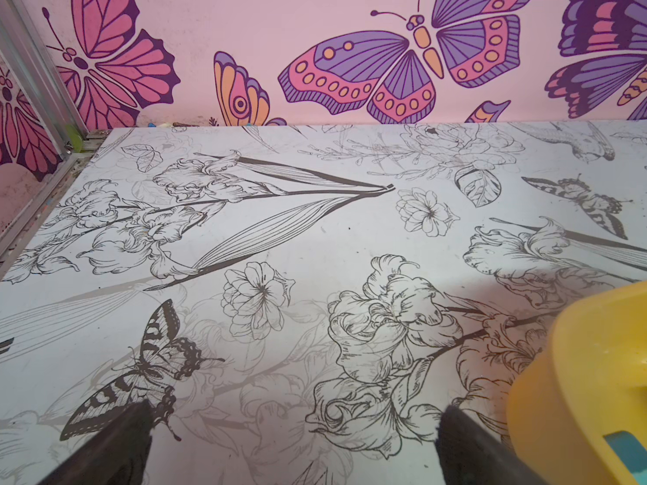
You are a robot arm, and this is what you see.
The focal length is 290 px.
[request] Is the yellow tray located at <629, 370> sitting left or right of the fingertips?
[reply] To center on the yellow tray located at <629, 370>, the arm must translate right.
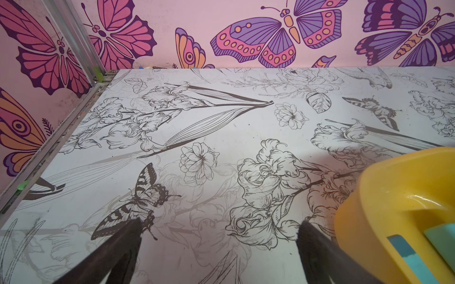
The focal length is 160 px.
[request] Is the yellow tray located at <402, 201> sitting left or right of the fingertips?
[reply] To center on the yellow tray located at <402, 201>, the arm must translate right.
